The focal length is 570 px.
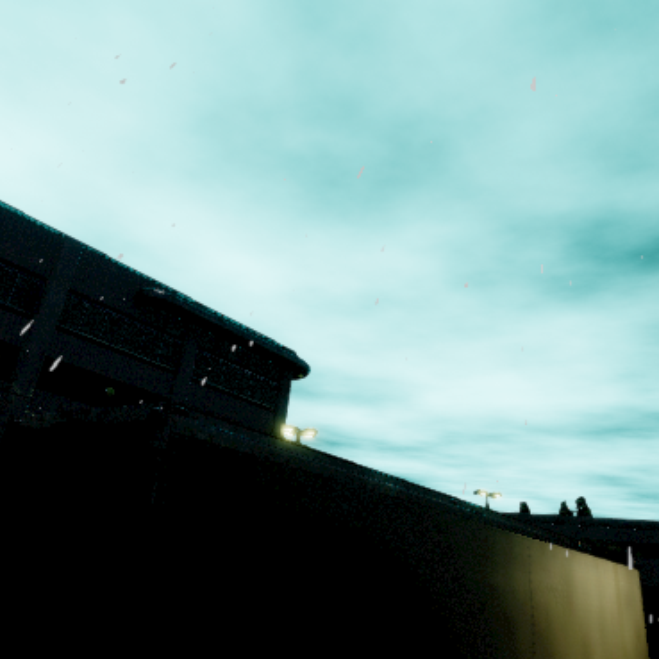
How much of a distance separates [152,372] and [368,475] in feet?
81.3

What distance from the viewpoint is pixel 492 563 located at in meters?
8.73

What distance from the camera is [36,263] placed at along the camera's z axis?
25083mm

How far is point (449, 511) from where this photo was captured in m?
7.91

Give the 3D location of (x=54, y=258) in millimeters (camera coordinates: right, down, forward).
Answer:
(-12765, -3460, 25780)

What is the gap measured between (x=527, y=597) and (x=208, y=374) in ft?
82.5

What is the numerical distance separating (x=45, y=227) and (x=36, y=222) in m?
0.48

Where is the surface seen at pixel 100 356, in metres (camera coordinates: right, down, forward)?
(-10.96, 1.07, 27.22)

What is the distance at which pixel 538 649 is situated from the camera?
9.60 m

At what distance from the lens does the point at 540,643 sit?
31.8 feet

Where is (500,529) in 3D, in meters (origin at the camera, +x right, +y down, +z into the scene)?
(2.57, 2.94, 9.17)

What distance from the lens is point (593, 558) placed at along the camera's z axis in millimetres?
12693

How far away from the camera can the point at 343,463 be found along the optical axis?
20.6 feet

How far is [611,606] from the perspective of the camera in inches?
517

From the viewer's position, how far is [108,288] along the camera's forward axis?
1097 inches
